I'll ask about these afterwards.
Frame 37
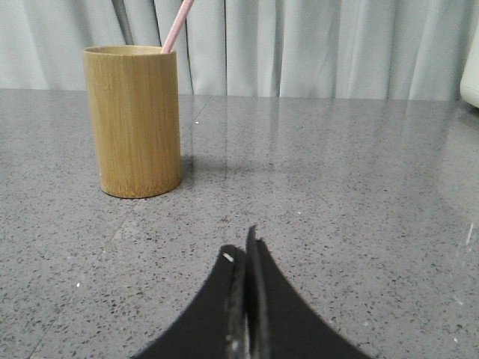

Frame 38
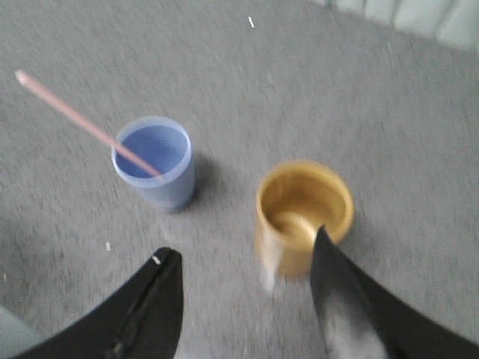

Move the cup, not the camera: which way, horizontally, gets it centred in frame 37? right
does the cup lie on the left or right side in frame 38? left
